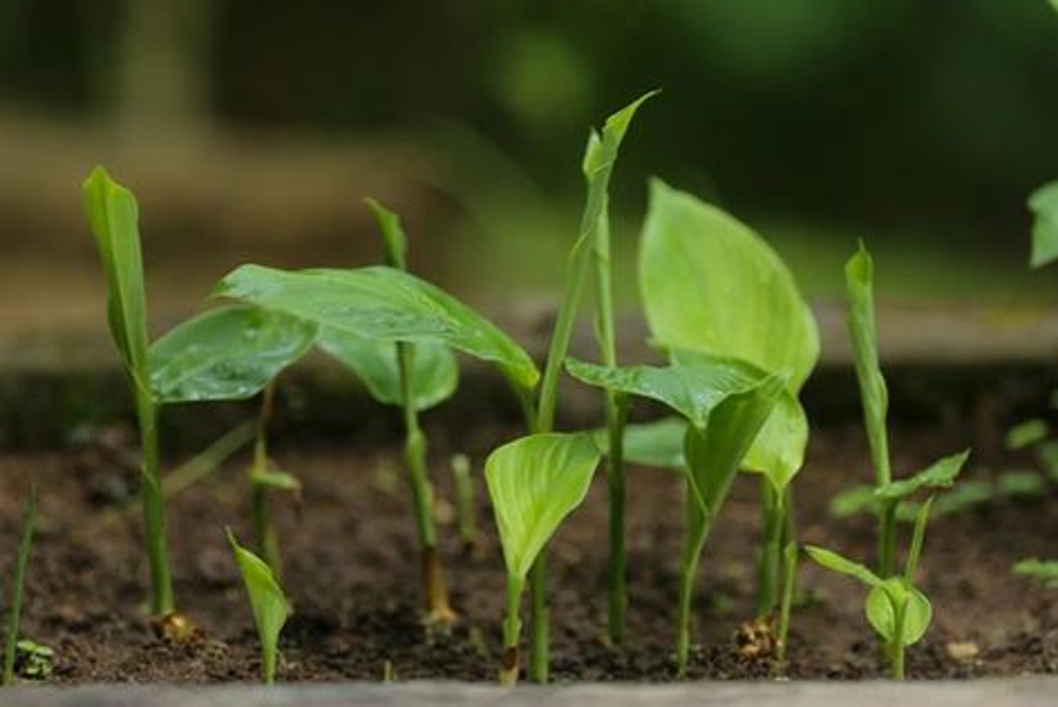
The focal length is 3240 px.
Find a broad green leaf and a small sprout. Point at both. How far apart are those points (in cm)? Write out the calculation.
Broad green leaf: at (381, 309), depth ≈ 106.1 cm
Small sprout: at (707, 439), depth ≈ 108.0 cm
Difference across the image ≈ 11.6 cm
Depth difference = 108.0 - 106.1 = 1.9 cm
Straight-line distance = √(difference across the image² + depth difference²) = √(11.6² + 1.9²) = 11.8 cm
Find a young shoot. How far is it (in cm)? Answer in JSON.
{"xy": [562, 334], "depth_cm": 107.7}
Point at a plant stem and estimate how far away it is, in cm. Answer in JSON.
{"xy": [421, 493], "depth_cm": 122.4}
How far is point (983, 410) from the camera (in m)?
1.47
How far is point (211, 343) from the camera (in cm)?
119.0
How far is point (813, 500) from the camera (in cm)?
143.5
